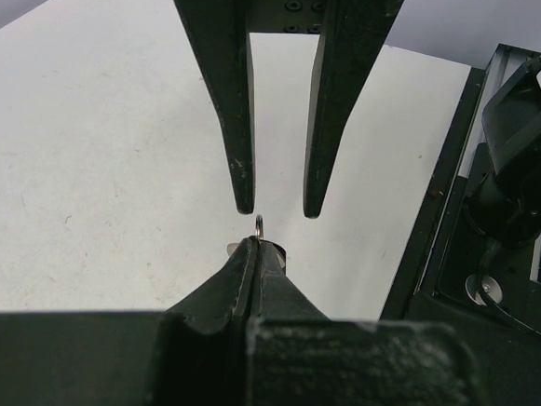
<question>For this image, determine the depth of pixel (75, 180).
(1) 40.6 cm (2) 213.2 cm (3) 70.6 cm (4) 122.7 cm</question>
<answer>(1) 40.6 cm</answer>
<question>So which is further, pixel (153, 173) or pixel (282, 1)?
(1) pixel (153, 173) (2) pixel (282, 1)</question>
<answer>(1) pixel (153, 173)</answer>
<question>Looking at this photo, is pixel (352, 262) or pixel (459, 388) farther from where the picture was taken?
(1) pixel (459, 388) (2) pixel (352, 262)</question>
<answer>(2) pixel (352, 262)</answer>
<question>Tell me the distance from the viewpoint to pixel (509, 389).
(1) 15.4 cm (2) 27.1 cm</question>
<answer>(2) 27.1 cm</answer>
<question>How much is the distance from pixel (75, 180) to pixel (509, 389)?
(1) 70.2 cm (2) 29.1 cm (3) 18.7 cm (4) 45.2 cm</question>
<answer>(4) 45.2 cm</answer>
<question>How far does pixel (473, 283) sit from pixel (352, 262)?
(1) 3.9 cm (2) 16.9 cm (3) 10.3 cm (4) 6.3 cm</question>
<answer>(3) 10.3 cm</answer>
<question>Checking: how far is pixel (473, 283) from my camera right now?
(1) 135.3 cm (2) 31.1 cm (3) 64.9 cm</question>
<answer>(2) 31.1 cm</answer>
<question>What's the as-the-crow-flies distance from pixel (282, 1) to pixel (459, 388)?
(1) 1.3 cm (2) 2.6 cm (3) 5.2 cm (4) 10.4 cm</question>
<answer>(4) 10.4 cm</answer>
